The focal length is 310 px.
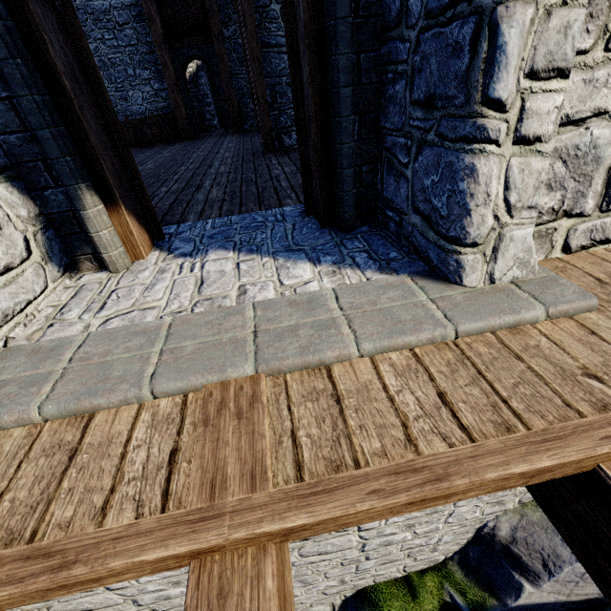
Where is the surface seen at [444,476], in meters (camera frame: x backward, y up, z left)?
(-1.06, -0.59, -0.48)

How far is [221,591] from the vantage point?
0.96m

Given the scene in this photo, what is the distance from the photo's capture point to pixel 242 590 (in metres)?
0.95

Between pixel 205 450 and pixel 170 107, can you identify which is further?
pixel 170 107

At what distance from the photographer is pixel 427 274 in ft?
6.77

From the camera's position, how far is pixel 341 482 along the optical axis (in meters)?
1.08

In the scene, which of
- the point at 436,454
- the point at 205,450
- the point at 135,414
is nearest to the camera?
the point at 436,454

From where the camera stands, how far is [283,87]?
6816 mm

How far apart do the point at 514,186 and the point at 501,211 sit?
0.43 ft

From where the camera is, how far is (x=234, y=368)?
155cm

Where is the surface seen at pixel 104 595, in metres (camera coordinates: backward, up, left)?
(-4.25, -4.03, 2.80)

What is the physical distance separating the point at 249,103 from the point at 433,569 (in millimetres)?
15768

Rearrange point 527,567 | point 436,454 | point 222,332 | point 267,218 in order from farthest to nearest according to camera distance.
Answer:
point 527,567 → point 267,218 → point 222,332 → point 436,454

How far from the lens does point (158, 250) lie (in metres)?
2.99

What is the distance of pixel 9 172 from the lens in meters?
2.19

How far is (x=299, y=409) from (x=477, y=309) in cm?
113

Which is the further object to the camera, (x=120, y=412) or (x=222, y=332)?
(x=222, y=332)

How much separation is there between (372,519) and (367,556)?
210 inches

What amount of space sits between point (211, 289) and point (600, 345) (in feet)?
7.50

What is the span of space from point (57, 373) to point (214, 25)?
14.1 metres

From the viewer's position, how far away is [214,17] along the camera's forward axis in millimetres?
10875

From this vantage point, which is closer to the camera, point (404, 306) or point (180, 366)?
point (180, 366)

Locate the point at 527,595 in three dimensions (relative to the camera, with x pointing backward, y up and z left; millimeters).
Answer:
(-5008, -4750, -3638)
